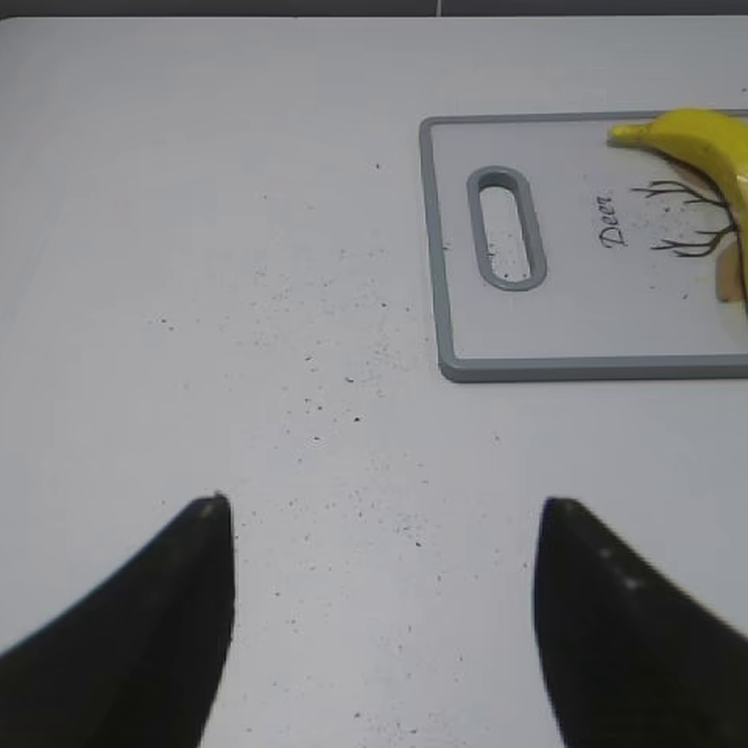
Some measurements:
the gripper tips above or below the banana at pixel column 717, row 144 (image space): Below.
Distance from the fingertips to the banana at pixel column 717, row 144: 43.6 cm.
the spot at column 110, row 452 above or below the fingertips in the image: Above.
